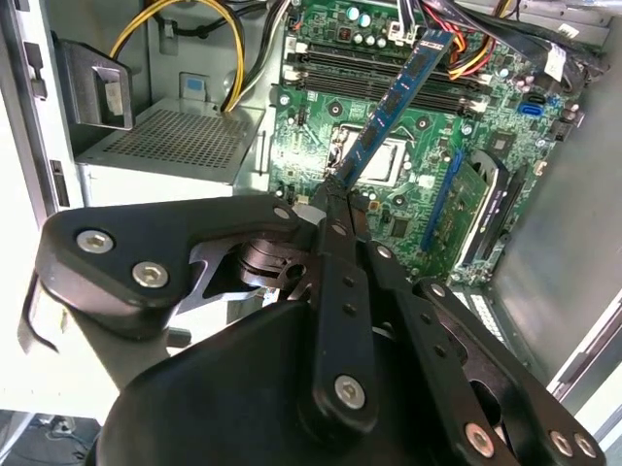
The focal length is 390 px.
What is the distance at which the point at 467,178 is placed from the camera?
1.016 feet

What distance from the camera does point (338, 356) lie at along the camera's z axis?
69mm

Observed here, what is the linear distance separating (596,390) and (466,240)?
130 mm

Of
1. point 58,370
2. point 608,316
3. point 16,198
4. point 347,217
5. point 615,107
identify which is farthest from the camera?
point 615,107

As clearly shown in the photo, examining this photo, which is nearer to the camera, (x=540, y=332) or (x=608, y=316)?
(x=608, y=316)

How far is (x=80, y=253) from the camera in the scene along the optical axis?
0.225ft

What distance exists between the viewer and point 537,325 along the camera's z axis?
33.0cm

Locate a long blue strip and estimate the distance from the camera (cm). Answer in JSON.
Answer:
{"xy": [398, 92], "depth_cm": 16.8}

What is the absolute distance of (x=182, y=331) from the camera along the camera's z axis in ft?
0.848

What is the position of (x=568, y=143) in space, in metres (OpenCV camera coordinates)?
(0.216, -0.074, 0.319)

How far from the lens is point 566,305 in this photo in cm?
30.1

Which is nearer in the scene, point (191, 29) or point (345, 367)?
point (345, 367)

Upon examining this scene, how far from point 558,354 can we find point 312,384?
0.317m

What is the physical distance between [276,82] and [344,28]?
70mm

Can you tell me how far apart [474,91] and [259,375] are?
0.977ft

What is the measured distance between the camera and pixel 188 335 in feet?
0.852

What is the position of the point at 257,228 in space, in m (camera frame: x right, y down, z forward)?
(-0.014, -0.001, 0.104)

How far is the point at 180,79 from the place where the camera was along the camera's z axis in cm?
32.2
